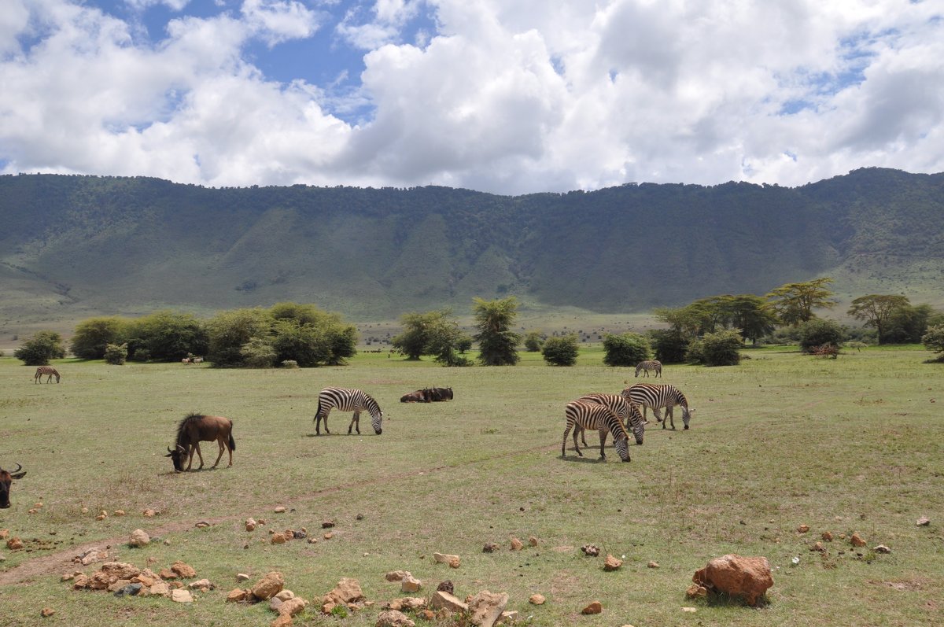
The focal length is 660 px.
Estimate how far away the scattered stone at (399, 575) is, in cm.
839.8
